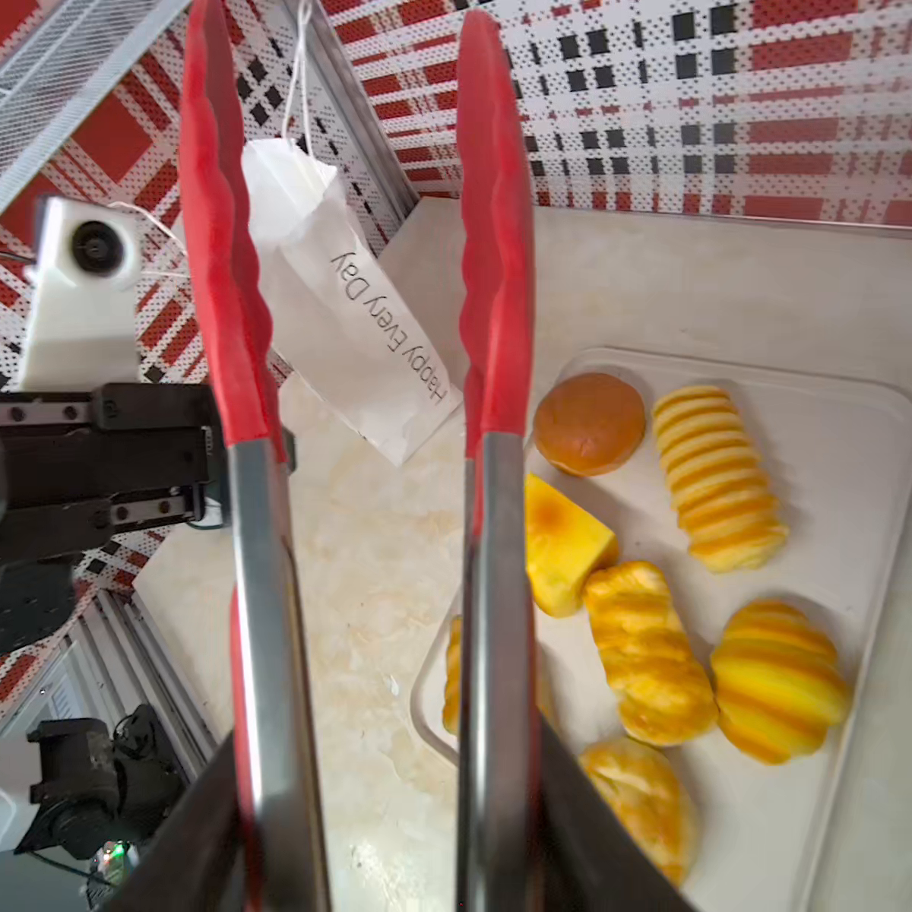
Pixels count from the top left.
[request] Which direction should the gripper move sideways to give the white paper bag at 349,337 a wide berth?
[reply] Right
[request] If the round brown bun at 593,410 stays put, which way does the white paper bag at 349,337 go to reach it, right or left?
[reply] Right
